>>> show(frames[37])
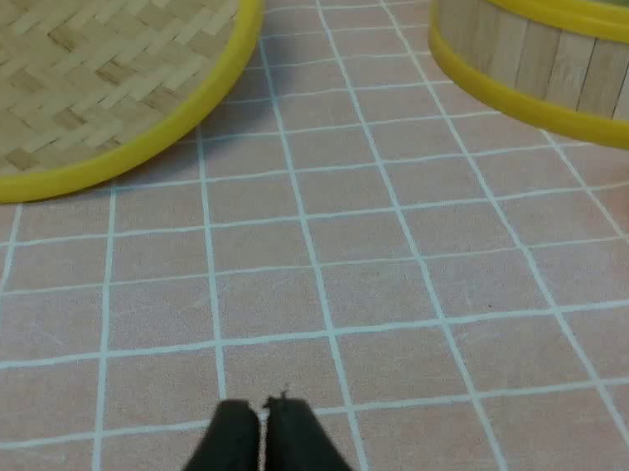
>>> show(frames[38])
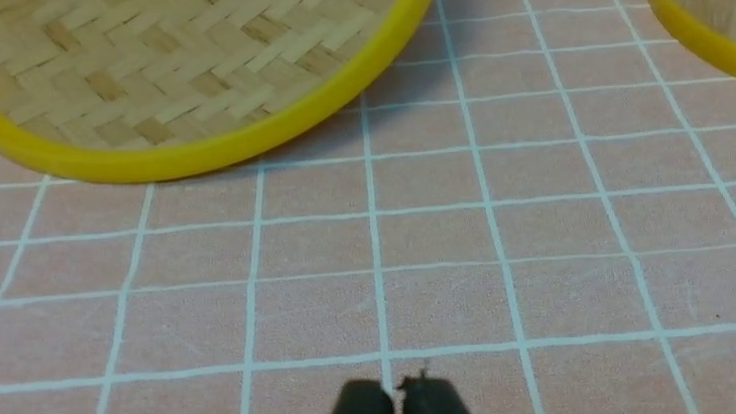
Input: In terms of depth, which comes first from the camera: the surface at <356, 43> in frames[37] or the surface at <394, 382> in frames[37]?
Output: the surface at <394, 382> in frames[37]
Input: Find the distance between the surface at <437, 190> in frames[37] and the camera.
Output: 39.4 centimetres
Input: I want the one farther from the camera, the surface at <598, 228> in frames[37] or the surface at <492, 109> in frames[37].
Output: the surface at <492, 109> in frames[37]
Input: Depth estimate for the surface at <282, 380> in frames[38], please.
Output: 30.8 centimetres
